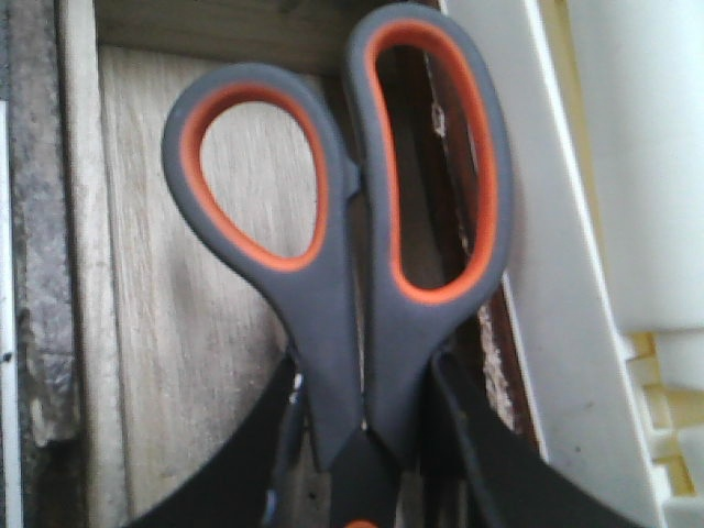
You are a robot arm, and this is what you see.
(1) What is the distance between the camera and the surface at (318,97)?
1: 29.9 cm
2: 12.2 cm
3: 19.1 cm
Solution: 2
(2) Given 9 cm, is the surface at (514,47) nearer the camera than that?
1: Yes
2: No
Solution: 2
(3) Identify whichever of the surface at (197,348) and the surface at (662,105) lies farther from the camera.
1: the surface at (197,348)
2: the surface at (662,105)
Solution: 1
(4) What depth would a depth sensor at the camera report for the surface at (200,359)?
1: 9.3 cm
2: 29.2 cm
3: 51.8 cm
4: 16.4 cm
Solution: 4
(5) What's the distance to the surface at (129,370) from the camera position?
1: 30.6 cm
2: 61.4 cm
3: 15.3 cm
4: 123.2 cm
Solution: 3
